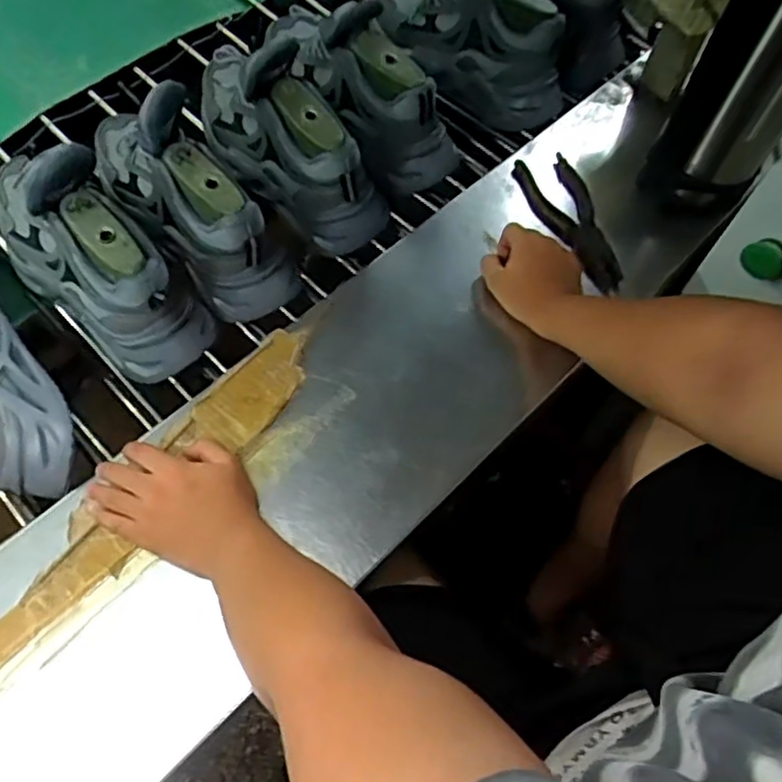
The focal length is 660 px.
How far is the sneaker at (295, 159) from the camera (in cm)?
73.5
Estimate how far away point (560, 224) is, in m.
0.745
